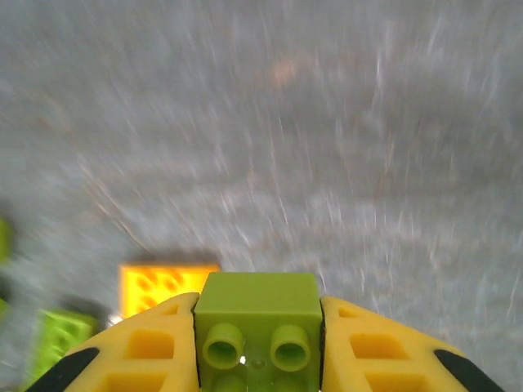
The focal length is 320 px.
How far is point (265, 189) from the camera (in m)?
0.205
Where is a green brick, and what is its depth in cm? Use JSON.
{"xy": [64, 330], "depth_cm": 20.1}
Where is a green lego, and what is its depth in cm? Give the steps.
Pixel: (258, 320)
Endpoints: (195, 332), (320, 332)
Apparent span = 320 - 195 = 125 px
Physical span ≈ 2.7 cm
Depth = focal length × physical span / apparent span = 320 × 2.7 / 125 = 6.9 cm
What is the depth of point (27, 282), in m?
0.217
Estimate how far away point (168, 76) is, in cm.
21.5
